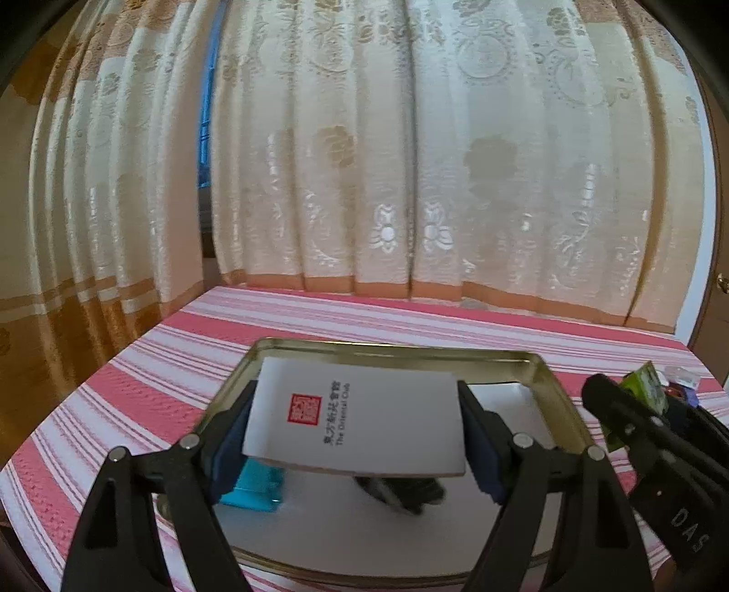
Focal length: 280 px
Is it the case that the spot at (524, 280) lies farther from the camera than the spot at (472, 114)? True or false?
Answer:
true
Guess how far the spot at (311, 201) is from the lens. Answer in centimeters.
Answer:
43.0 cm
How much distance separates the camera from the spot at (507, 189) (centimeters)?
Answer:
36.6 cm
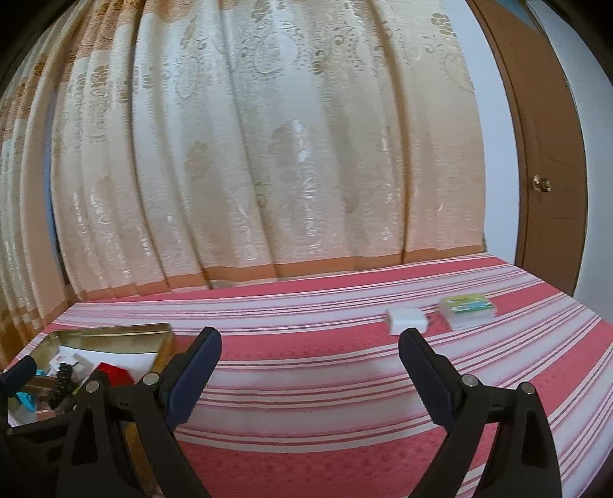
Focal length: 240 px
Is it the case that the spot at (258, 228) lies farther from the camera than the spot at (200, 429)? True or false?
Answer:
true
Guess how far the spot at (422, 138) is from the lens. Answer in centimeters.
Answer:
37.0 cm
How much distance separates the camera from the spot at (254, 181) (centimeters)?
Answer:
41.0 cm
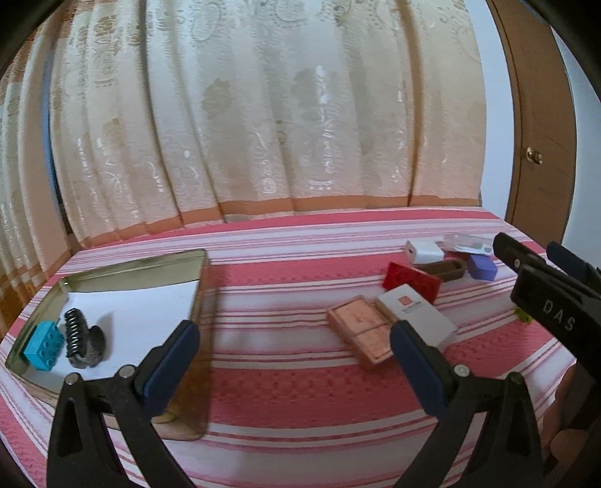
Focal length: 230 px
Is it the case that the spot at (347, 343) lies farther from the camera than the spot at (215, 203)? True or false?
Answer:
false
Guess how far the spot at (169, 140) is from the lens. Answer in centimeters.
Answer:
34.6 cm
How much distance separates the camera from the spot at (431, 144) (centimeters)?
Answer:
38.4 cm
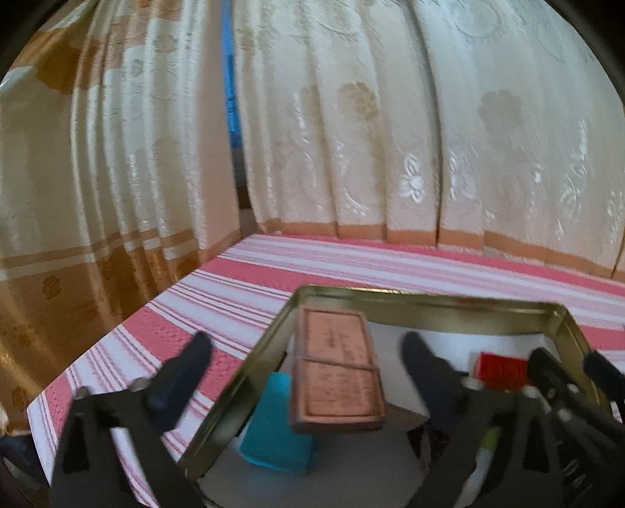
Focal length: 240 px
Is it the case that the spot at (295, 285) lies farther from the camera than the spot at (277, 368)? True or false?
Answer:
true
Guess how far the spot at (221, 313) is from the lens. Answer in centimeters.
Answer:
27.7 cm
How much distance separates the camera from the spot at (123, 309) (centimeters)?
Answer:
76.0 cm
